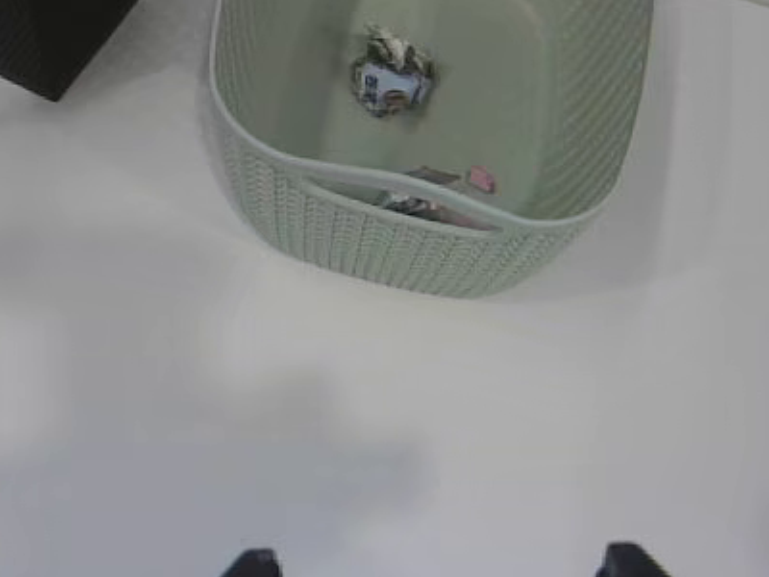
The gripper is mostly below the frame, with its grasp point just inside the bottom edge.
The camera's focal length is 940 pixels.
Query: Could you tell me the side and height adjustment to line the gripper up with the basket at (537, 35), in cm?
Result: The offset is 5.8 centimeters to the right and 3.3 centimeters up.
